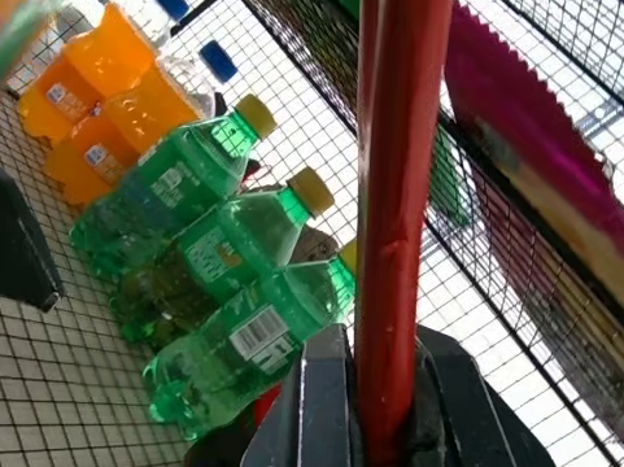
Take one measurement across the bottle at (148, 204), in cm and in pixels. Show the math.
Physical size ≈ 16.0 cm
Edge pixels: (85, 257), (266, 109)
Apparent size = sqrt((266 - 85)^2 + (257 - 109)^2) = 234 px
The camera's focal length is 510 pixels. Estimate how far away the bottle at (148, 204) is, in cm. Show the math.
Depth = focal length * physical size / apparent size = 510 * 16.0 / 234 = 34.9 cm
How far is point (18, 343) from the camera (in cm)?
25.3
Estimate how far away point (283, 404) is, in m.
0.07
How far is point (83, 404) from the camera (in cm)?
26.7
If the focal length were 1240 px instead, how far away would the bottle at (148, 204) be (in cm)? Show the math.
Depth = focal length * physical size / apparent size = 1240 * 16.0 / 234 = 84.8 cm
